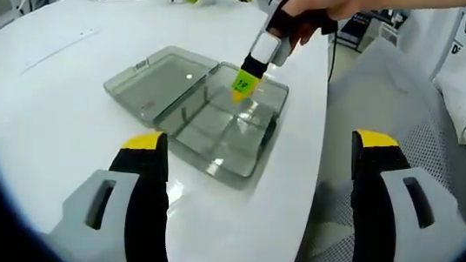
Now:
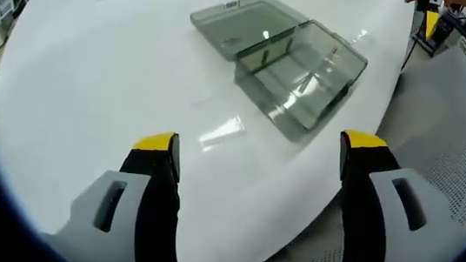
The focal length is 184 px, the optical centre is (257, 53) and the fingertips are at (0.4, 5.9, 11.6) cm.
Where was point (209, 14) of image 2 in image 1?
[122, 80]
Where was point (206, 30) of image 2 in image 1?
[122, 99]
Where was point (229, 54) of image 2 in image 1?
[148, 120]
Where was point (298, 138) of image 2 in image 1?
[243, 185]
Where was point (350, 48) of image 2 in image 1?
[267, 79]
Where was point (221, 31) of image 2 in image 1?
[136, 96]
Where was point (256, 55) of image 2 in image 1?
[174, 114]
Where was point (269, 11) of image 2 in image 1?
[179, 63]
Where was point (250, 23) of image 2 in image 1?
[163, 80]
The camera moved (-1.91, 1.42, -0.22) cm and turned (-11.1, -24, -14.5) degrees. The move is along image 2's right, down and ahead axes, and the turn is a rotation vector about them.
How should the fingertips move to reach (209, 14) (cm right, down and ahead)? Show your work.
Match in image 1: (122, 80)
Lens distortion: too large to triangulate
Depth by eye ≈ 28.6 cm
Right of the camera ≈ -7.7 cm
Down from the camera ≈ -6.4 cm
Offset = (right, down, depth) - fingertips = (-7.7, -6.4, 28.6) - (0.4, 5.9, 11.6) = (-8.1, -12.3, 17.0) cm
Between the fingers? no
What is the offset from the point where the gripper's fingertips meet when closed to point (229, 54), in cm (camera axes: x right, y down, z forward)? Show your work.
Match in image 1: (148, 120)
Lens distortion: too large to triangulate
Depth by eye ≈ 21.5 cm
Right of the camera = (x - centre x) × depth / focal length = (229 - 257) × 21.5 / 184 = -3.3 cm
Down from the camera = (y - centre y) × depth / focal length = (54 - 53) × 21.5 / 184 = 0.1 cm
Offset = (right, down, depth) - fingertips = (-3.3, 0.1, 21.5) - (0.4, 5.9, 11.6) = (-3.7, -5.8, 9.9) cm
Between the fingers? no
